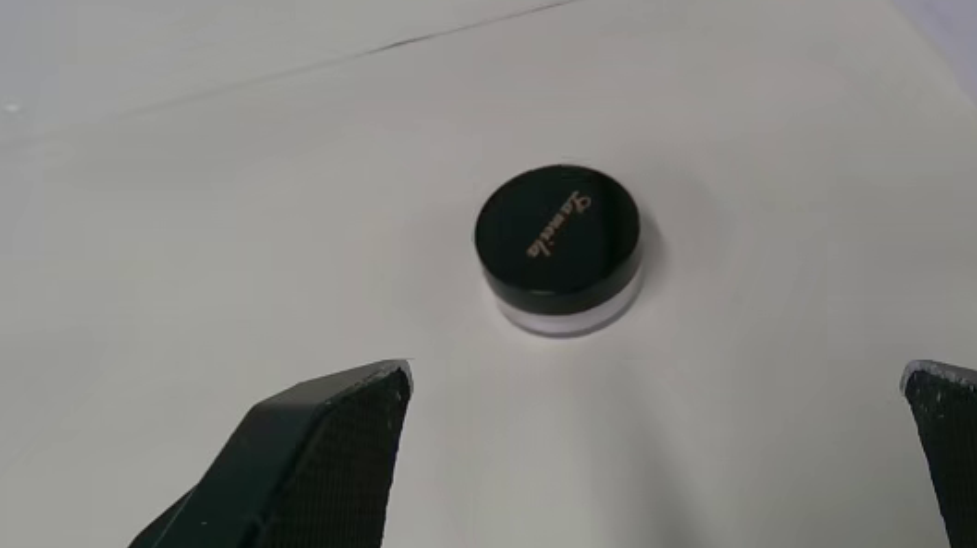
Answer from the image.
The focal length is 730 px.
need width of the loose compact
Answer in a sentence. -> For the loose compact, the width is 0.055 m.
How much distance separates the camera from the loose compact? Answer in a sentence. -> From the viewpoint of this photo, the loose compact is 0.237 m away.
